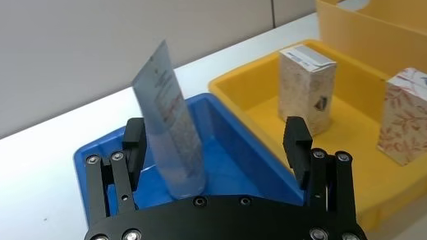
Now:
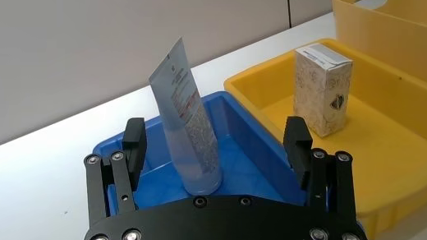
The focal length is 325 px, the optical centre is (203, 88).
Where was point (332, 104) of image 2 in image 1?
[316, 106]
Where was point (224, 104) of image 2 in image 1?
[208, 106]
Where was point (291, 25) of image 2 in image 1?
[274, 26]
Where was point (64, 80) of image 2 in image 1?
[43, 82]
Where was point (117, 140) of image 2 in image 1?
[99, 143]
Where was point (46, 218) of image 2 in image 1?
[24, 225]
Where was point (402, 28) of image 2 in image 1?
[384, 30]
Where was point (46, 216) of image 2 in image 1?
[24, 224]
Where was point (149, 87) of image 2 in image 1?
[130, 90]
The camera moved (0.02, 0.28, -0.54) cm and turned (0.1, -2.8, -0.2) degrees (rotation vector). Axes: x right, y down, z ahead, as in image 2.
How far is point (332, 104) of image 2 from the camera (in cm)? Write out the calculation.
In image 1: (316, 106)
Lens distortion: small
With the camera's turn undone = (316, 106) rotated by (-0.1, 2.8, 0.2) degrees = (334, 107)
Parallax in y = 107 − 104 = 3 px, too small to triangulate
Depth ≈ 36.0 cm
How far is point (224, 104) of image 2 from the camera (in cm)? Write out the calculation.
In image 1: (208, 106)
Lens distortion: small
With the camera's turn undone = (208, 106) rotated by (-0.1, 2.8, 0.2) degrees = (224, 107)
Parallax in y = 107 − 104 = 3 px, too small to triangulate
Depth ≈ 39.7 cm
